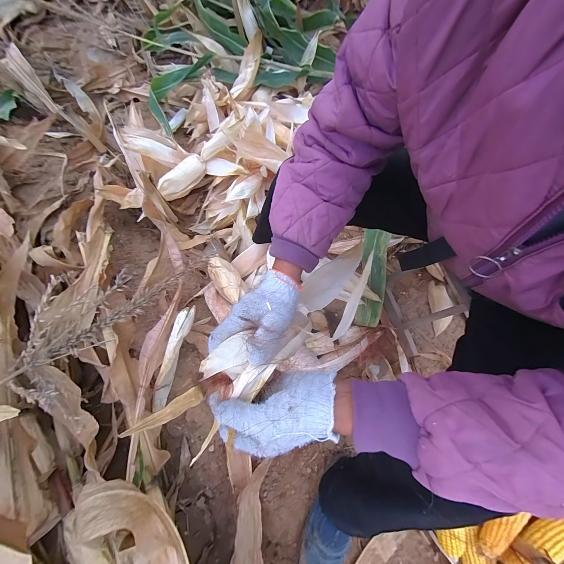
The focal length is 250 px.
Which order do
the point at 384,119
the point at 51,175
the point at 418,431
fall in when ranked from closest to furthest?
the point at 418,431, the point at 384,119, the point at 51,175

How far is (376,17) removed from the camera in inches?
8.13

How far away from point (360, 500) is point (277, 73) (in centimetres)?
122.6

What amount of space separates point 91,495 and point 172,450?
0.37 metres

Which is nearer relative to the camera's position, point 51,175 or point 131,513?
point 131,513

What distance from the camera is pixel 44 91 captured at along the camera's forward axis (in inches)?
36.24

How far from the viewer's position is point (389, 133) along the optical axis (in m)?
0.27

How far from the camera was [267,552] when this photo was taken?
1.765 ft

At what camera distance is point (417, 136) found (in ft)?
0.69

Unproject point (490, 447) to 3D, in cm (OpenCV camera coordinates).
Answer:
(15.4, 12.3, 18.2)

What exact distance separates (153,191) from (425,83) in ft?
2.22

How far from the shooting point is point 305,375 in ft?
0.86

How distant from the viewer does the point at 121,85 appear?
107.8 cm

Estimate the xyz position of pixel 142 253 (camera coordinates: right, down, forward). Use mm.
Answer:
(-452, -92, 799)

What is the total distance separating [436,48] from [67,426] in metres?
0.79

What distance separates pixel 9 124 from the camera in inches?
39.13

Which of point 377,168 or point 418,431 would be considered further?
point 377,168

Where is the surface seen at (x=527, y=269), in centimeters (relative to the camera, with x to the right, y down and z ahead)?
(19.9, -1.0, 20.0)

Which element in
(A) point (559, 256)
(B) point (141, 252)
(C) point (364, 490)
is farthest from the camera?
(B) point (141, 252)

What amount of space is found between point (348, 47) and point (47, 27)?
197.6 centimetres

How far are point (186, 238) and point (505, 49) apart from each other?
801 millimetres

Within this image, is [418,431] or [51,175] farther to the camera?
[51,175]

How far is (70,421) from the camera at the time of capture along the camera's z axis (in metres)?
0.51
